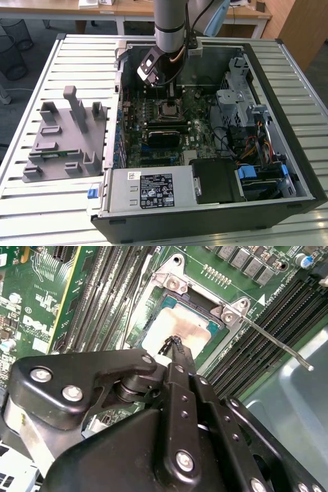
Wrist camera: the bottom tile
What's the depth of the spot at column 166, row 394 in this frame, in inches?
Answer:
3.8 in.
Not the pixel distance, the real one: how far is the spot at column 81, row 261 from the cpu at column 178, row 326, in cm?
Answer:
7.6 cm.
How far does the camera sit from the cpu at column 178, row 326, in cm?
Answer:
16.2 cm.
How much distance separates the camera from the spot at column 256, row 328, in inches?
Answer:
5.5 in.
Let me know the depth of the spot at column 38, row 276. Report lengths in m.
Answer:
0.155 m.
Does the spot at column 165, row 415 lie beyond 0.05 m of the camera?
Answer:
Yes.
